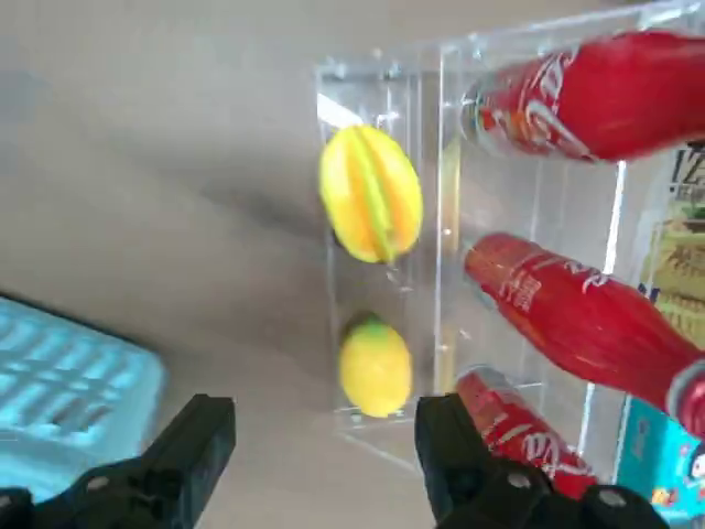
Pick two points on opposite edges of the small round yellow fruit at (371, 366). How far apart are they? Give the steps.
True size ≈ 6.0 cm
Opposite edges: (338, 366), (412, 366)
Apparent size = 412 - 338 = 74 px
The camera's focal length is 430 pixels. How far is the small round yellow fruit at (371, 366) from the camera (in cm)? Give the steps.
Distance = focal length * true size / apparent size = 430 * 6.0 / 74 = 34.9 cm
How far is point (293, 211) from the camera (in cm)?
34.9
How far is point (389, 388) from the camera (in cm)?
33.5
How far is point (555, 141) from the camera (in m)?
0.18
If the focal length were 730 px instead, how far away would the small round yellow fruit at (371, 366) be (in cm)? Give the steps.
Distance = focal length * true size / apparent size = 730 * 6.0 / 74 = 59.2 cm
